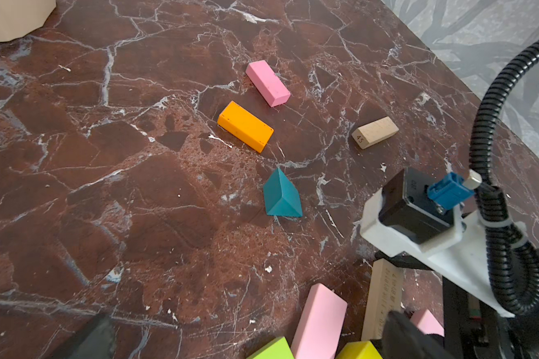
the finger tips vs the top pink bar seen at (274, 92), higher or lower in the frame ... lower
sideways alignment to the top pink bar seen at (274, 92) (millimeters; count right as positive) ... 38
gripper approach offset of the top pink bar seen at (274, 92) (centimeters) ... 29
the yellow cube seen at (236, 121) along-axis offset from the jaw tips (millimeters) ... 227
